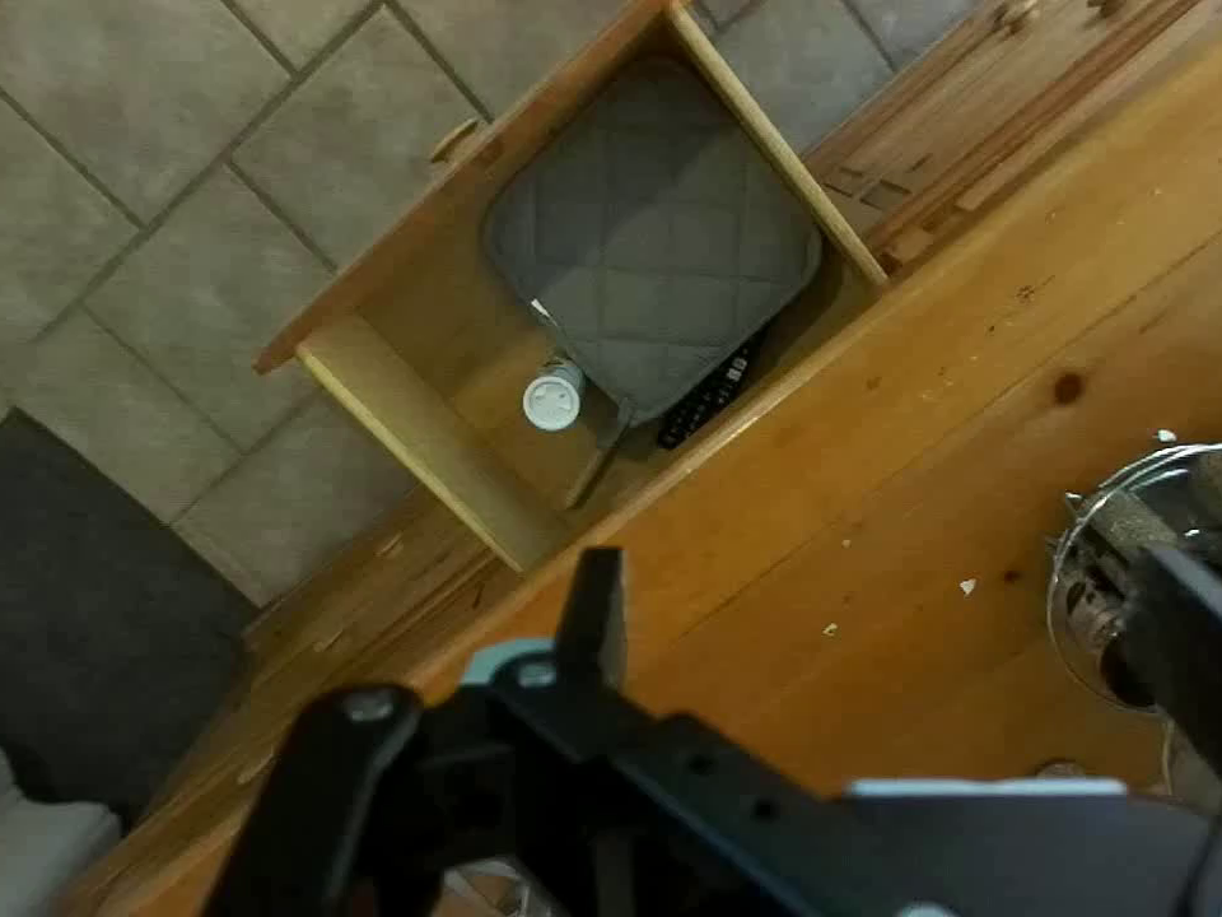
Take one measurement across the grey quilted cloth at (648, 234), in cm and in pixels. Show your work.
Physical size: about 20.2 cm
Edges: (563, 134), (741, 342)
Apparent size = sqrt((741 - 563)^2 + (342 - 134)^2) = 274 px
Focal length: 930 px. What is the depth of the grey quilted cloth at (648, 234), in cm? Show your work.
Distance = focal length * physical size / apparent size = 930 * 20.2 / 274 = 68.6 cm
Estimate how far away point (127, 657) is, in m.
1.511
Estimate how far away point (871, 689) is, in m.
0.593
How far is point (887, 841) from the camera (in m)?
0.086
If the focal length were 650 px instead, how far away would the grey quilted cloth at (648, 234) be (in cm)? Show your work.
Distance = focal length * physical size / apparent size = 650 * 20.2 / 274 = 47.9 cm
